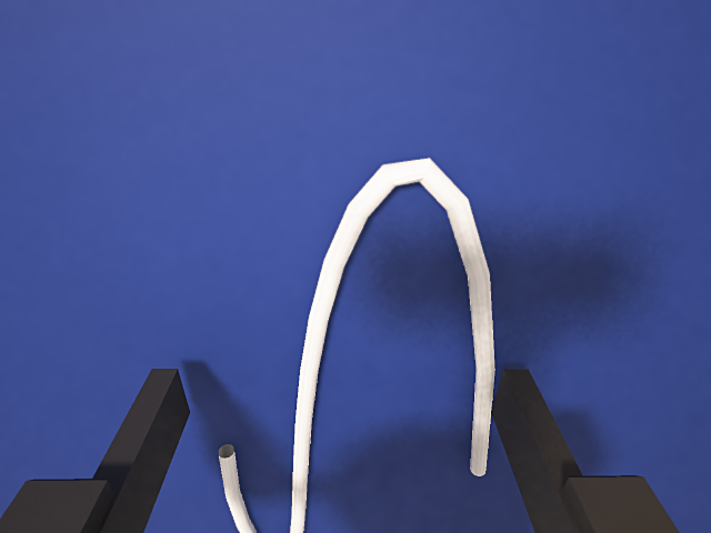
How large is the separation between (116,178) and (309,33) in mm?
64

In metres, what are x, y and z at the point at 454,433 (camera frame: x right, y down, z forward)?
(0.040, 0.068, 0.166)

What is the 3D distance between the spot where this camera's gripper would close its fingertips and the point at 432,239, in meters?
0.059

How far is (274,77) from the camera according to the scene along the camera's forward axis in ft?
0.320

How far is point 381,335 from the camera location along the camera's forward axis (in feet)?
0.456

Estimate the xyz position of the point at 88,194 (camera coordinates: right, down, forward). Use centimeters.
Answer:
(-7.4, -2.0, 11.3)

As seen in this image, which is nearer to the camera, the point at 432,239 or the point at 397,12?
the point at 397,12

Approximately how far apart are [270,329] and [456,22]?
0.102 metres

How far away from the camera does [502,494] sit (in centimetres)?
18.8

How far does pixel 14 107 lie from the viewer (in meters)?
0.101

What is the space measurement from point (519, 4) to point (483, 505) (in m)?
0.201

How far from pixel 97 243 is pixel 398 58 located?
0.099 metres

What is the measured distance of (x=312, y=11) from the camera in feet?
0.297

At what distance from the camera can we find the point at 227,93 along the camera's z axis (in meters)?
0.099

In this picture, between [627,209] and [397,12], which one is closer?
[397,12]

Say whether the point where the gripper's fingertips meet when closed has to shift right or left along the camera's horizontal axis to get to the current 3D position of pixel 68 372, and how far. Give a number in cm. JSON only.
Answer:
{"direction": "left", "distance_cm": 10.0}

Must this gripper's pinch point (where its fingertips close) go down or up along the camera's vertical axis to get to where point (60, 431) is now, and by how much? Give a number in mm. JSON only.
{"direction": "down", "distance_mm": 25}

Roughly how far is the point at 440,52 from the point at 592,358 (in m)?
0.115

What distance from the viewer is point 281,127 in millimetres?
103

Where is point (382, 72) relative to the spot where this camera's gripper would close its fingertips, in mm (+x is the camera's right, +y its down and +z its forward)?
(11, -88, -41)

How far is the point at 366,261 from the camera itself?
0.124 metres

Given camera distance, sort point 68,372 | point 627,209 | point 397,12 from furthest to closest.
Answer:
point 68,372 → point 627,209 → point 397,12

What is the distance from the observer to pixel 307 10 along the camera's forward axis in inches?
3.56

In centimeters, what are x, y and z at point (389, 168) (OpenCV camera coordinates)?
(0.9, -2.5, 10.4)

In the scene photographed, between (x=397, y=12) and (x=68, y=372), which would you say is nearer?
(x=397, y=12)

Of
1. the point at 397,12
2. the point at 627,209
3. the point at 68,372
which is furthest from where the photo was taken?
the point at 68,372

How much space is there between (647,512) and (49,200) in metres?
0.168
